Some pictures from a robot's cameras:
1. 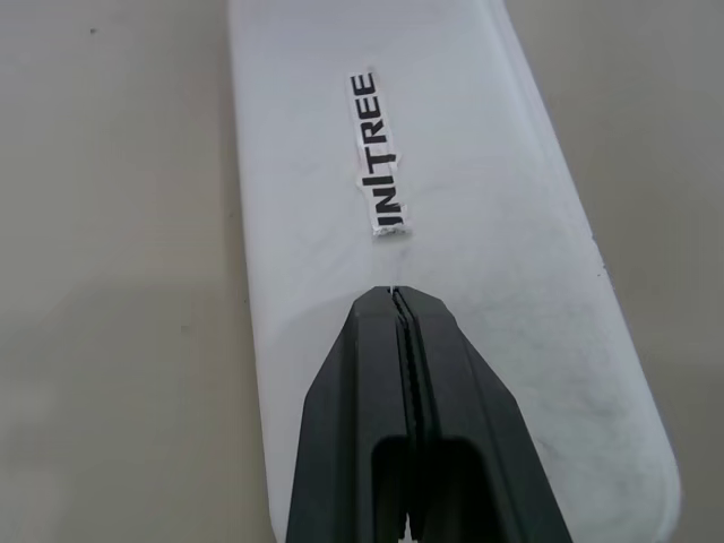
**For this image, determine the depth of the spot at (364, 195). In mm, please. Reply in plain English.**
Along the camera's viewing axis, the spot at (364, 195) is 108mm out.

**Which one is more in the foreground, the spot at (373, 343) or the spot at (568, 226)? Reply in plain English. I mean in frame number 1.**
Of the spot at (373, 343) and the spot at (568, 226), nearest the camera position is the spot at (373, 343).

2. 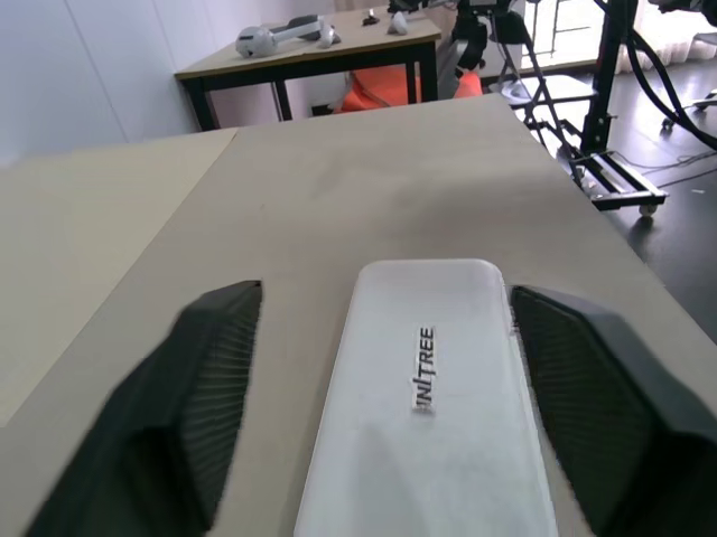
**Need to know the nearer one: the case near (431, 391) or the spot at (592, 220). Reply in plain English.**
Of the spot at (592, 220) and the case near (431, 391), the one nearer the lens is the case near (431, 391).

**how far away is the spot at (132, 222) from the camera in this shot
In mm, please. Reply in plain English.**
From where the picture was taken, the spot at (132, 222) is about 445mm away.

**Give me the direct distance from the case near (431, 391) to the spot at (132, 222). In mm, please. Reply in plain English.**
The direct distance between the case near (431, 391) and the spot at (132, 222) works out to 372mm.

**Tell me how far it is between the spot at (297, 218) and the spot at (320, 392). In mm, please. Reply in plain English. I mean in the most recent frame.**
Taking depth into account, the spot at (297, 218) and the spot at (320, 392) are 205mm apart.

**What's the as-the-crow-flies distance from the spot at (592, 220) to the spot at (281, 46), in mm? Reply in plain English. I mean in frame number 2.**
The 3D distance between the spot at (592, 220) and the spot at (281, 46) comes to 1167mm.

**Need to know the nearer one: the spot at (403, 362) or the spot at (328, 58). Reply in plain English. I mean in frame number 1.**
In the comparison between the spot at (403, 362) and the spot at (328, 58), the closer to the camera is the spot at (403, 362).

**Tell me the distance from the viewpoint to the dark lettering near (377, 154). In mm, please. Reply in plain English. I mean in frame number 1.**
The dark lettering near (377, 154) has a depth from the camera of 110mm.

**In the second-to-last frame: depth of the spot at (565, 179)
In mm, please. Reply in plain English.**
The depth of the spot at (565, 179) is 107mm.

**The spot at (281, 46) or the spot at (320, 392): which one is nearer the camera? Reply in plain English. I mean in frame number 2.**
Comparing the spot at (281, 46) and the spot at (320, 392), the smaller distance from the camera belongs to the spot at (320, 392).

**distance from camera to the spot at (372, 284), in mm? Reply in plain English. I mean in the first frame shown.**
The camera sees the spot at (372, 284) at a depth of 101mm.

